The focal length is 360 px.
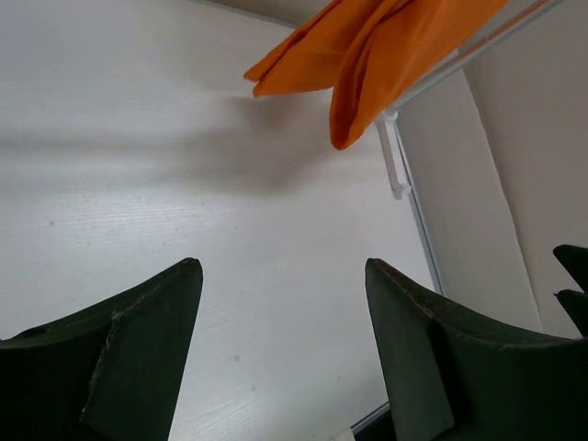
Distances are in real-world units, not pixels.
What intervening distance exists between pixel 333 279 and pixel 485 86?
54.0cm

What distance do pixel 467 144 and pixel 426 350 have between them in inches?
31.09

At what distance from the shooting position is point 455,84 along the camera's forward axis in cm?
76.8

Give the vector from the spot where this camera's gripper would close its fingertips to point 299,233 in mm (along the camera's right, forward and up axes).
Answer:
(10, 426, 3)

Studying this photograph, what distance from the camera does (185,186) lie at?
479mm

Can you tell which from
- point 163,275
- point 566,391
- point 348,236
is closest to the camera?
point 566,391

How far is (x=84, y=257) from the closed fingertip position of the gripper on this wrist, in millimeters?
329

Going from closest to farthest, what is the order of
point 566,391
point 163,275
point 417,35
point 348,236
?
point 566,391 → point 163,275 → point 417,35 → point 348,236

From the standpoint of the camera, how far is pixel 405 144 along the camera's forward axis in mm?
852

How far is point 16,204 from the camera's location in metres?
0.363

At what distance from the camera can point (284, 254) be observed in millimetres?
548

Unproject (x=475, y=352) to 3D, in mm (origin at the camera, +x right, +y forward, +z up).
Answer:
(29, 59, -21)

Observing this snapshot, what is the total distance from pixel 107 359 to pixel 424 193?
0.839 metres

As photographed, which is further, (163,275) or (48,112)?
(48,112)

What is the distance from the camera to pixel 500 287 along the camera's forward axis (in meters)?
0.752

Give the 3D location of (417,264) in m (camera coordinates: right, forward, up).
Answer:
(0.251, 0.744, -0.080)

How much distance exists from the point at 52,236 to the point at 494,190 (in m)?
0.766

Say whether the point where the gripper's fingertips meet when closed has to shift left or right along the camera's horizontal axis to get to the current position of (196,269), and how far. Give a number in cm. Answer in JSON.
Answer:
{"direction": "left", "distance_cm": 3.4}

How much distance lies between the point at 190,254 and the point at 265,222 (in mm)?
128

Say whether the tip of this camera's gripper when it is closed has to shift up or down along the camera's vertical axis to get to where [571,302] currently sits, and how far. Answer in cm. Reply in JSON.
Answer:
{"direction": "down", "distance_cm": 4.6}

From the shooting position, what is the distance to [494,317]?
0.765 meters

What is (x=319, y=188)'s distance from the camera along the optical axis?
62.6 centimetres

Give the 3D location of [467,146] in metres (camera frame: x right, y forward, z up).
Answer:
(0.366, 0.766, 0.170)

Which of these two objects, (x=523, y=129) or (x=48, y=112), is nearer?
(x=48, y=112)

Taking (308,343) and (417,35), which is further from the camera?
(308,343)

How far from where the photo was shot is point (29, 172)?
14.84 inches

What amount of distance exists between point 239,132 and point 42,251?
1.001 ft
